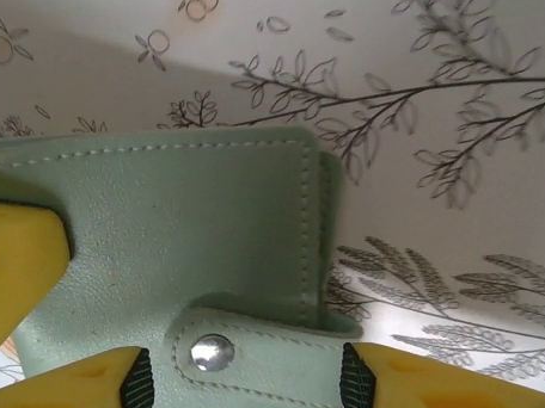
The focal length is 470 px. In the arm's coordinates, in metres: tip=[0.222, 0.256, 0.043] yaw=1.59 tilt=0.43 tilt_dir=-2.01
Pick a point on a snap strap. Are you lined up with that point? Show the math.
Snap strap: at (250, 360)
Where the gripper would land: (271, 327)
Error right in the picture: about -0.004 m
Error up in the picture: about -0.009 m
Picture right, in the arm's axes = (cos(yaw), sin(yaw)) = (cos(1.59), sin(1.59)) = (-0.019, 1.000)
Picture up, in the arm's axes = (-sin(yaw), cos(yaw)) = (-1.000, -0.019)
Move = error right * picture right + error up * picture up = -0.004 * (-0.019, 1.000) + (-0.009) * (-1.000, -0.019) = (0.009, -0.004) m
New position = tip + move = (0.222, 0.256) + (0.009, -0.004) = (0.231, 0.252) m
Length of the move = sqrt(0.009^2 + (-0.004)^2) = 0.010 m
Lined up (within 0.02 m)? 0.010 < 0.02, so yes
